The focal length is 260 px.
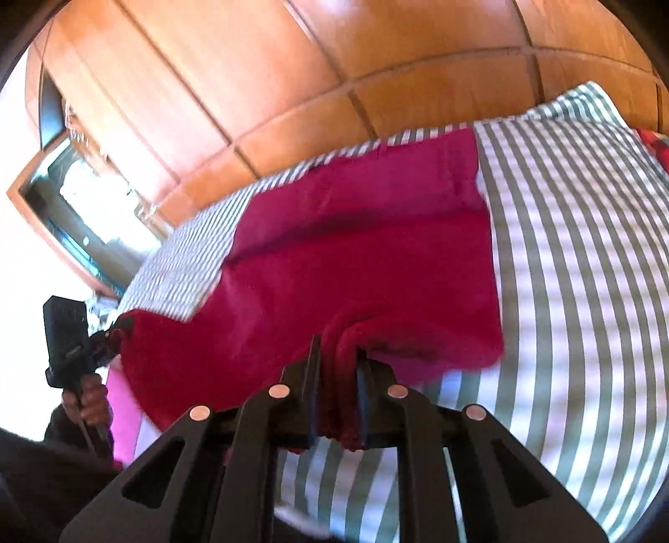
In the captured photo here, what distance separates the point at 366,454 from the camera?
160 mm

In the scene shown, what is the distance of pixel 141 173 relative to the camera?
2.788 ft

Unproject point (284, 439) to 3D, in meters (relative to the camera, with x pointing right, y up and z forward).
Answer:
(-0.014, -0.047, 0.064)

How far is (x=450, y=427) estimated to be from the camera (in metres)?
0.06

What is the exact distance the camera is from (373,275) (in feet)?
0.81

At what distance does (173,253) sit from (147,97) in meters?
0.56

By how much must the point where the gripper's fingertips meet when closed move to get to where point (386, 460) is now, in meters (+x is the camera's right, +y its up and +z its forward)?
(0.037, -0.096, 0.021)

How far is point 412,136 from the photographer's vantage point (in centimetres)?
42.4

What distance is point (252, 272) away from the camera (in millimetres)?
347

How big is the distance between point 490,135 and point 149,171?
1184 millimetres

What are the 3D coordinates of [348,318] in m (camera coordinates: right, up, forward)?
(0.008, -0.020, 0.126)

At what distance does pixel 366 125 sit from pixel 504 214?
1.323ft

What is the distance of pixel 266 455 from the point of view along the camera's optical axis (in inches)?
1.99

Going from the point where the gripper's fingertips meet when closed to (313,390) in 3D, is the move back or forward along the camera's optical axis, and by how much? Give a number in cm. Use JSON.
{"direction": "back", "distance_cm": 4.8}

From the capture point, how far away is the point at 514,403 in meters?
0.13

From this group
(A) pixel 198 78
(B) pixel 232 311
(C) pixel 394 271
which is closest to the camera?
(C) pixel 394 271

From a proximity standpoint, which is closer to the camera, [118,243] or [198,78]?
[198,78]

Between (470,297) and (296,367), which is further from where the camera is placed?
(470,297)

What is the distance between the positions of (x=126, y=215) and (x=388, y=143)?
118.01 inches

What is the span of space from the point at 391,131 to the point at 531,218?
0.39 m

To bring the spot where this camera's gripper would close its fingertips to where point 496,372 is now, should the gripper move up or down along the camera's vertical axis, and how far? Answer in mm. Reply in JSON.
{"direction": "down", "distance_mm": 32}

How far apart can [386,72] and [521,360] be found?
0.53 meters

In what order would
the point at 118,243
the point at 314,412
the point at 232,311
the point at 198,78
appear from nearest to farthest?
the point at 314,412
the point at 232,311
the point at 198,78
the point at 118,243

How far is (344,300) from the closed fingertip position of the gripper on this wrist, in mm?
118

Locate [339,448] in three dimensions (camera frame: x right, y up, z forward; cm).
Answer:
(0.5, -13.4, 17.1)

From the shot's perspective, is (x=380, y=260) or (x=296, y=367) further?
(x=380, y=260)

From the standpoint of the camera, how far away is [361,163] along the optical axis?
0.35 meters
